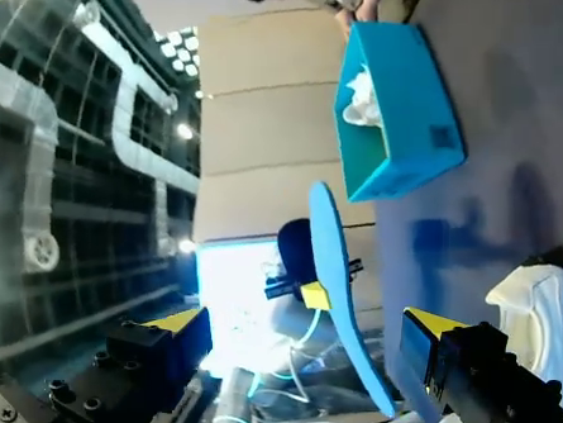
- The spot at pixel 89,285 and the spot at pixel 229,81: distance (meters)? Digits only.
= 4.18
- The spot at pixel 227,262 and the spot at pixel 291,126: distance (meters)? Digits only.
= 1.31
- The spot at pixel 481,134 and the spot at pixel 84,210: distance (meters)? Digits only.
= 5.24
- What's the camera's distance to the spot at pixel 291,126 (meters)? Digits only.
= 2.33
